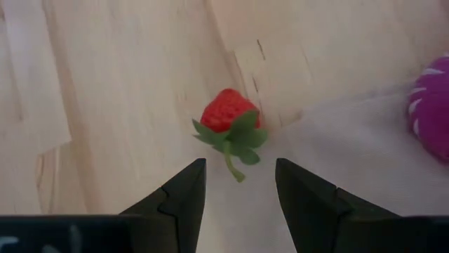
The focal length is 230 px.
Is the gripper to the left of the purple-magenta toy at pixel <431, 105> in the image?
yep
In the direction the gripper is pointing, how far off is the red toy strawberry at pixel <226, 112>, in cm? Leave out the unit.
1.4
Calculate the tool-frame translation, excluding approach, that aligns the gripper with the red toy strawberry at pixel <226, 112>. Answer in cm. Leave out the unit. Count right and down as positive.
[-0.9, -2.3]
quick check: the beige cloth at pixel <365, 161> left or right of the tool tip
right
